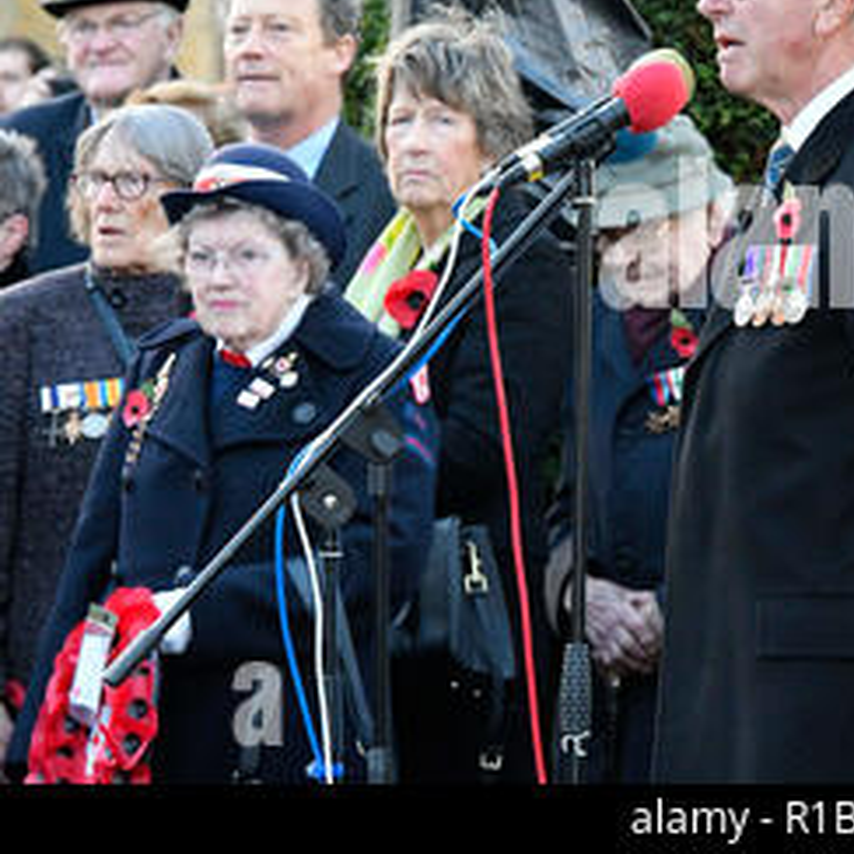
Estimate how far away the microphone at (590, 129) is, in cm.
997.3
